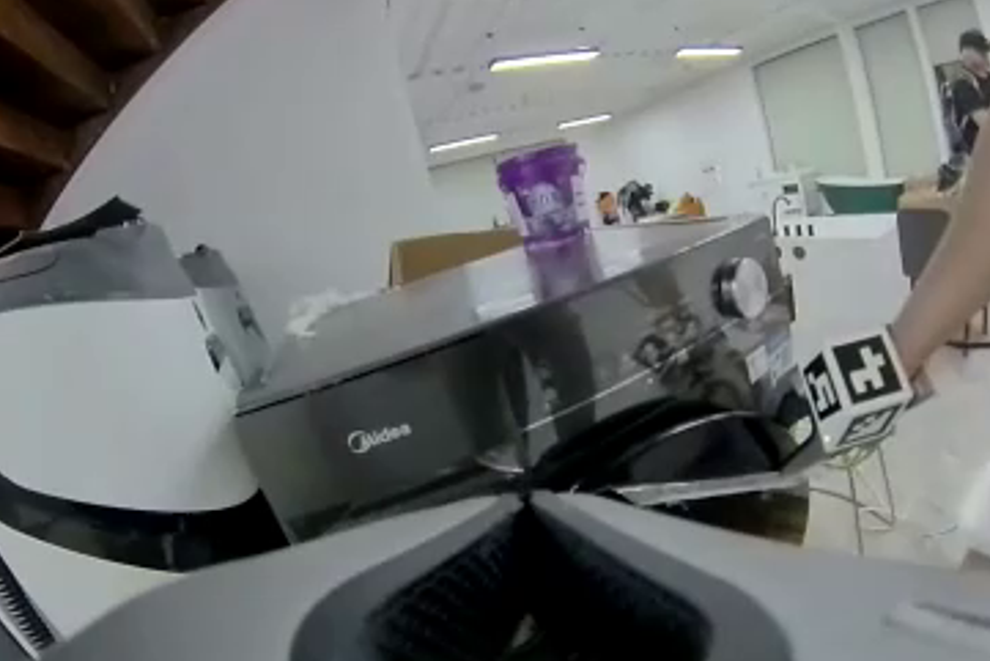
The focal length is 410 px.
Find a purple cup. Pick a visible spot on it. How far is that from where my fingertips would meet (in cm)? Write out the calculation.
Where the fingertips would meet: at (537, 483), depth ≈ 11.0 cm
Purple cup: at (538, 193), depth ≈ 70.8 cm
Ahead = object depth - fingertip depth = 70.8 - 11.0 = 59.8 cm
Right of the fingertips ≈ 4.5 cm
Down from the fingertips ≈ -22.8 cm
Total distance = √(ahead² + right² + down²) = √(59.8² + 4.5² + (-22.8)²) = 64.2 cm
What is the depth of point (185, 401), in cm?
42.0
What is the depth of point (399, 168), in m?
1.701
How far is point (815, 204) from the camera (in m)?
4.626
